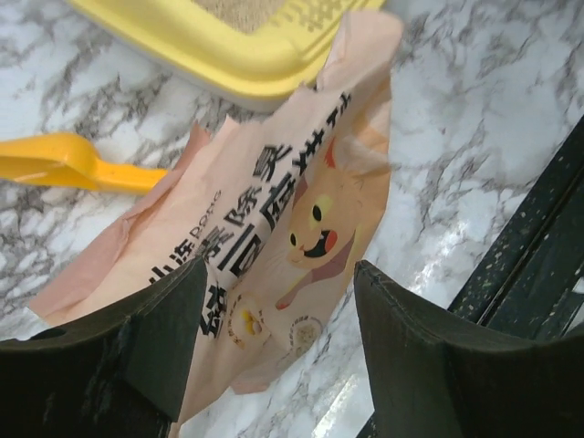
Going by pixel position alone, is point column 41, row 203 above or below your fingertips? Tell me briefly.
Point column 41, row 203 appears above the fingertips in the 2D image.
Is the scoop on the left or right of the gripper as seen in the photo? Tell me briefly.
It's left for the scoop.
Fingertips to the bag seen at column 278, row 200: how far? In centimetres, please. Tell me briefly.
Something like 3.9 cm.
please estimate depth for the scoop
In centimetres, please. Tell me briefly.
Estimated at 30.7 cm.
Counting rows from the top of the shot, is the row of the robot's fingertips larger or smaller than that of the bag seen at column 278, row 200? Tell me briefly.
The row number is larger for the robot's fingertips.
